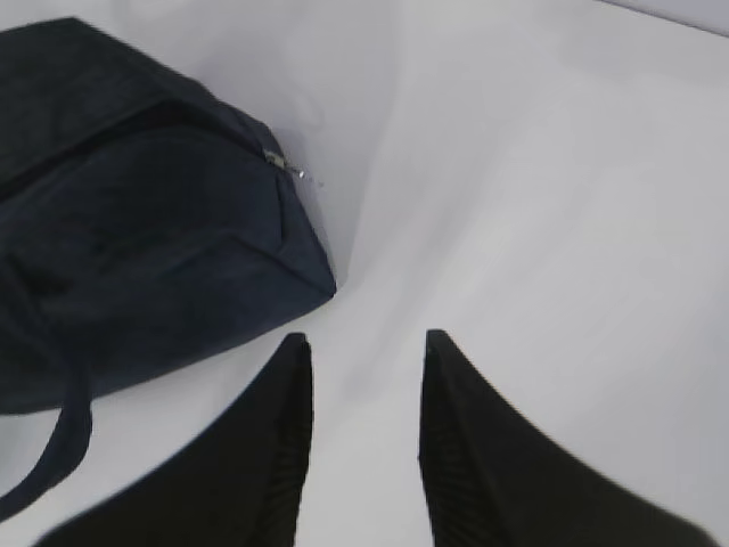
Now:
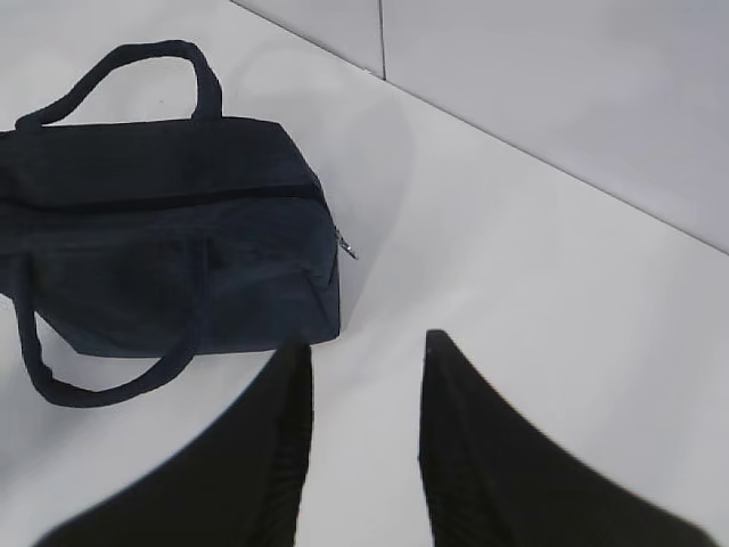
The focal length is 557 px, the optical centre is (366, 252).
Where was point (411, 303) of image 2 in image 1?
[421, 246]
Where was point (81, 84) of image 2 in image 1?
out of view
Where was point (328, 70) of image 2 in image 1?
out of view
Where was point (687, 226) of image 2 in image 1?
out of view
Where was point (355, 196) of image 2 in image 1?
[323, 98]
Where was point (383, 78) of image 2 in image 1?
out of view
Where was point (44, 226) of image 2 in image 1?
out of view
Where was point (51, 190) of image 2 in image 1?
out of view
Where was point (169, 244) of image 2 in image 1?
out of view
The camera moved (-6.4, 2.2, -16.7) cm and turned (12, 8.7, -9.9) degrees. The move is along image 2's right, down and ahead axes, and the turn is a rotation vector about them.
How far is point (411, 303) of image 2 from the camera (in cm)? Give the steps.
Same point in image 1: (421, 246)
Lens distortion: small
Corrected for the turn = (421, 246) rotated by (-12, -8.7, 9.9) degrees = (327, 366)
Parallax in x = 327 − 411 = -84 px
Pixels from centre = 327 − 366 = -39 px
Depth = (focal length × move right − pixels from centre × move ahead) / parallax = (557 × (-6.4) − (-39) × (-16.7)) / (-84) = (-3564.8 − 651.3) / (-84) = -4216.1 / (-84) = 50.2 cm
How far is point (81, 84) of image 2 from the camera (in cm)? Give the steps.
Same point in image 1: out of view, so can't triangulate
Depth ≈ 41.6 cm
